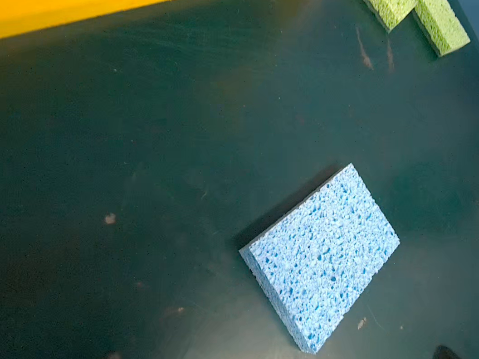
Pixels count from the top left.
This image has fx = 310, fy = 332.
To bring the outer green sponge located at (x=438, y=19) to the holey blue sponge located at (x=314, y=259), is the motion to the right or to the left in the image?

Left

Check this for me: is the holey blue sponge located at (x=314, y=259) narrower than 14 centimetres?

Yes

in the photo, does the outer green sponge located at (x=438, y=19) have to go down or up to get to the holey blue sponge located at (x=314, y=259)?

Down

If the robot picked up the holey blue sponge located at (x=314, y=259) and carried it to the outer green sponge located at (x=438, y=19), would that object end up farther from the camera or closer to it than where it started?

Farther

